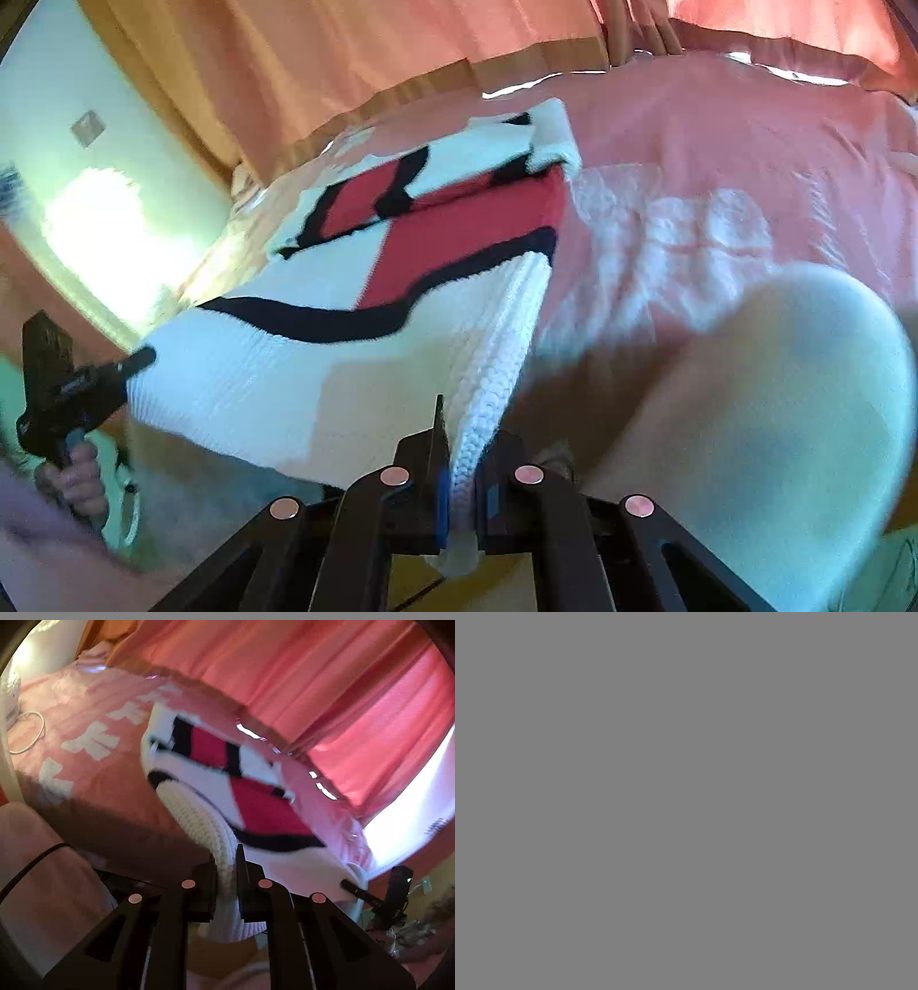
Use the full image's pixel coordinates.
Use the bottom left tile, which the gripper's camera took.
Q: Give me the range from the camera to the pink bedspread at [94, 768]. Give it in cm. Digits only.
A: 21.7
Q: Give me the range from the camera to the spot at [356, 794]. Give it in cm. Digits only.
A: 93.8
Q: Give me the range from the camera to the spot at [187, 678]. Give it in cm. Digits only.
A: 53.3
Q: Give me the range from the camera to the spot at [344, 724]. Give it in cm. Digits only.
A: 65.5
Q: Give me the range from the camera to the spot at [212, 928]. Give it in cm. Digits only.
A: 8.6
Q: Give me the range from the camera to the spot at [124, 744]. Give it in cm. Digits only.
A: 28.0
